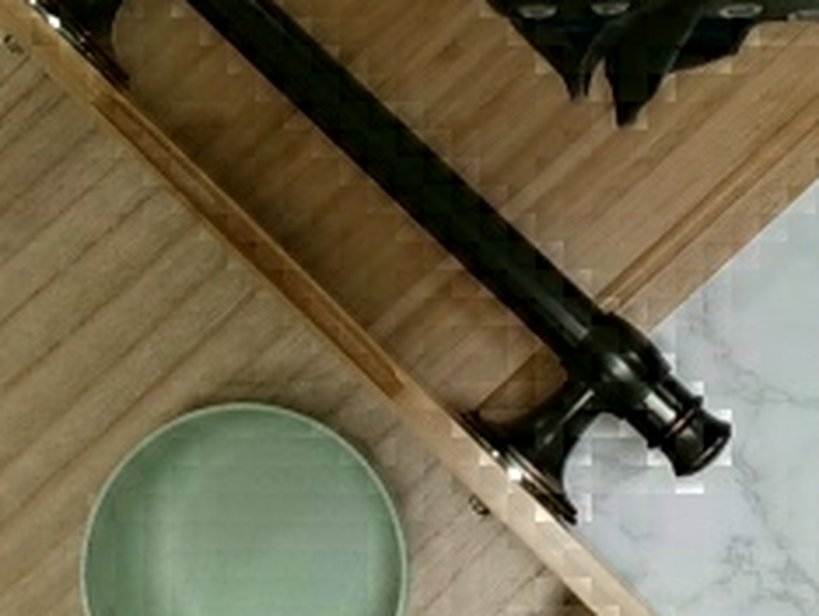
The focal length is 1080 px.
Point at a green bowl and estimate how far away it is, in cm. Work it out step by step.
Position in the image: (243, 561)
Endpoints: (85, 560), (404, 560)
Apparent size = 404 - 85 = 319 px
Physical size ≈ 11.2 cm
Distance from the camera = focal length * physical size / apparent size = 1080 * 11.2 / 319 = 37.9 cm
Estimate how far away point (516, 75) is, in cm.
44.2
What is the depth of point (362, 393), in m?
0.422
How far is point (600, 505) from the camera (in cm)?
44.4
